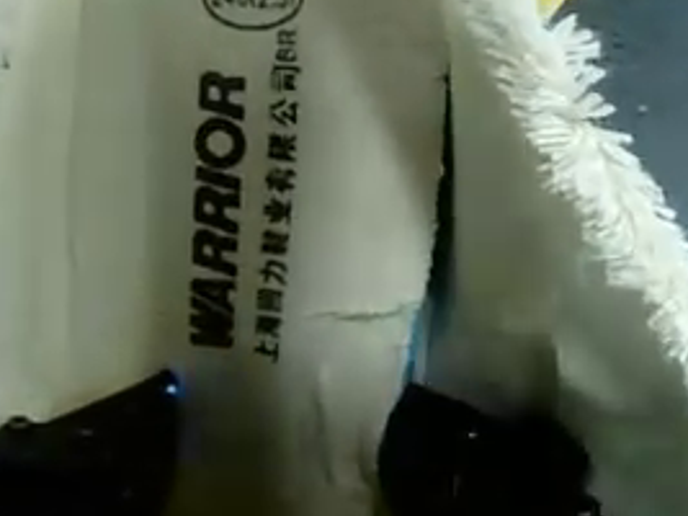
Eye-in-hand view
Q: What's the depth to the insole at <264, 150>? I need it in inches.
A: 3.6 inches
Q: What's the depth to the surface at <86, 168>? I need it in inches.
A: 3.4 inches
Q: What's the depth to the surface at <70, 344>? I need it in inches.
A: 3.7 inches
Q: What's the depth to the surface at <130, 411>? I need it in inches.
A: 3.3 inches
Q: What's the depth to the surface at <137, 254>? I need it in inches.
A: 3.7 inches
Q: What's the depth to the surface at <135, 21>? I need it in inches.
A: 3.3 inches
